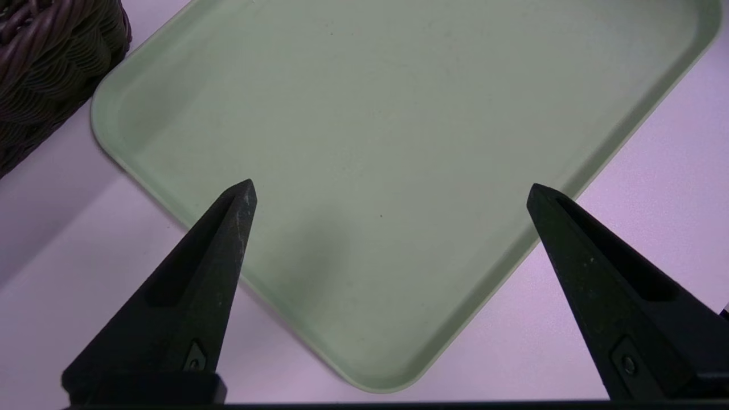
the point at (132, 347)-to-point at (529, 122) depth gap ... 19 centimetres
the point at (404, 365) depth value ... 24 centimetres
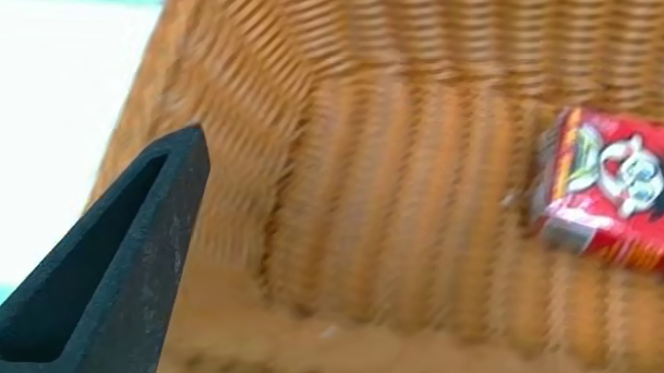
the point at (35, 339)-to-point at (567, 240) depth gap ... 18 centimetres
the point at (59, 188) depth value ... 35 centimetres
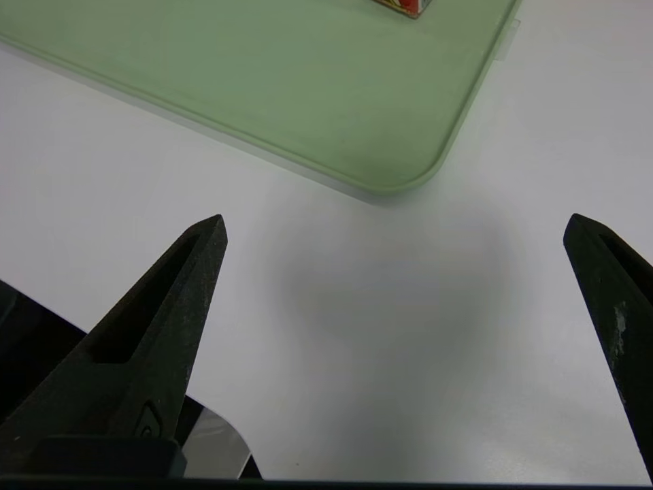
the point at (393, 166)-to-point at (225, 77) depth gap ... 4 centimetres
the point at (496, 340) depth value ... 22 centimetres
